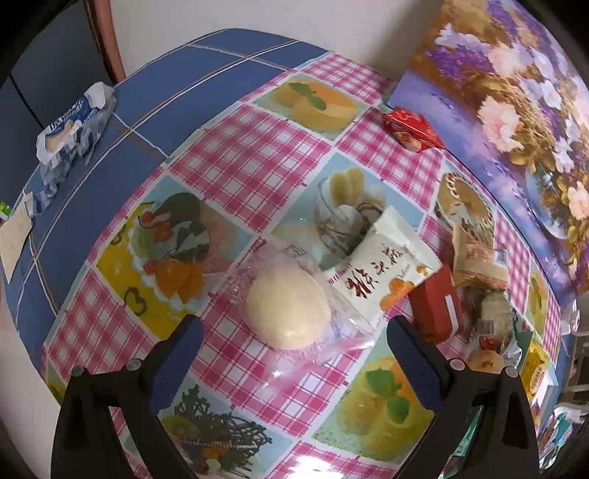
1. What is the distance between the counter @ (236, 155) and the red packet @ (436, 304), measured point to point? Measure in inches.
Roughly 9 inches.
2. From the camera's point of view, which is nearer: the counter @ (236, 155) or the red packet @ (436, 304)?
The red packet.
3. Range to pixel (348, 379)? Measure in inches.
Roughly 6 inches.
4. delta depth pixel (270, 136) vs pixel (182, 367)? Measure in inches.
Roughly 5 inches.
